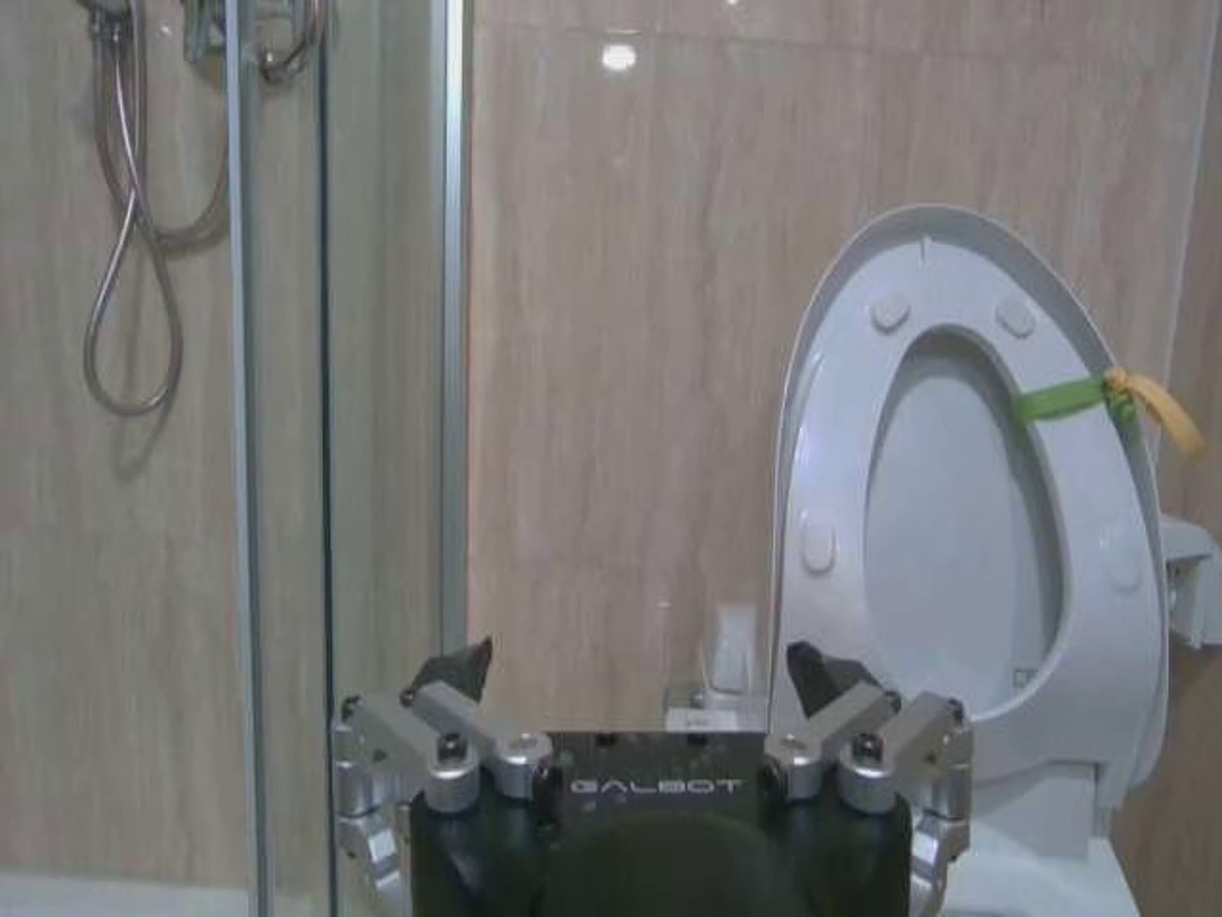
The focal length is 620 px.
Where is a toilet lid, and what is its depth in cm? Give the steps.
Location: (965, 549)
Edges: (778, 500), (1156, 500)
Size in the image = 1156 - 778 = 378 px
Actual size ≈ 37.8 cm
Depth = focal length · actual size / size in the image = 620 · 37.8 / 378 = 62.0 cm
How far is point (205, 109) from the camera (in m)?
0.933
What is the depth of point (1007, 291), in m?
0.657
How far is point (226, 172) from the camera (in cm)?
93.3
